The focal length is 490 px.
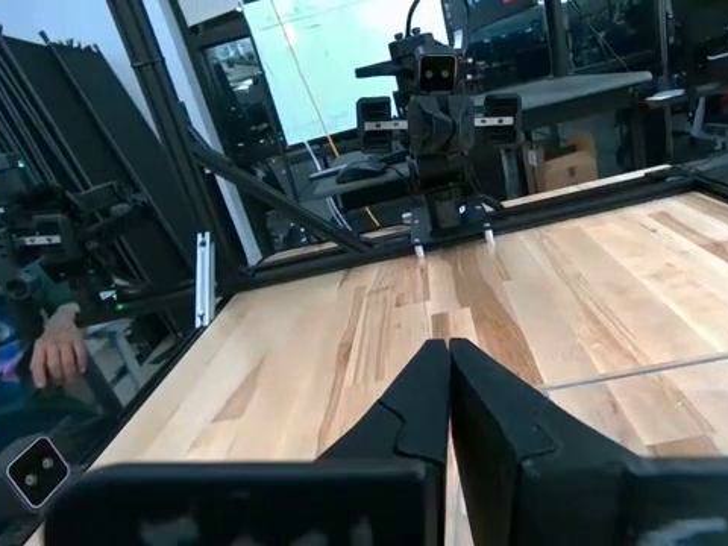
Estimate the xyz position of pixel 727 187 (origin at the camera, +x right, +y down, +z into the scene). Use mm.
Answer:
(482, -114, 607)

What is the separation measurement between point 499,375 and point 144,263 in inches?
119.60

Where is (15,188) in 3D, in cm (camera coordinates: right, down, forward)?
(-50.0, -12.2, 74.7)

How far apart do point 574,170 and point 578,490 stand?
131.77 inches

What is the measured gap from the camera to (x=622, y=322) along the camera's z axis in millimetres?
425

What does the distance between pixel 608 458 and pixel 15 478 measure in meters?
0.45

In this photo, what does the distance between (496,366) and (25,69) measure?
307.8cm

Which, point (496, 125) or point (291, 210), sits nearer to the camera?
point (496, 125)

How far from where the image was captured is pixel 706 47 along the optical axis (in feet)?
6.03

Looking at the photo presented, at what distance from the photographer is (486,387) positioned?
77 mm

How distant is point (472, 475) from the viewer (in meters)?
0.08

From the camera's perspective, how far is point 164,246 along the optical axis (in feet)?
9.98

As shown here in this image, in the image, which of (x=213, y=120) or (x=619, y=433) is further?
(x=213, y=120)

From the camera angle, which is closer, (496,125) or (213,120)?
(496,125)

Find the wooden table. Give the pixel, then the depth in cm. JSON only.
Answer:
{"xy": [624, 273], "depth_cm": 50.2}

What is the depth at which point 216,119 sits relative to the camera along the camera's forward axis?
362.1 cm

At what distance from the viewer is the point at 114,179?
281.1 cm

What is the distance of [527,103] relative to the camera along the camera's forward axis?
1.05 m
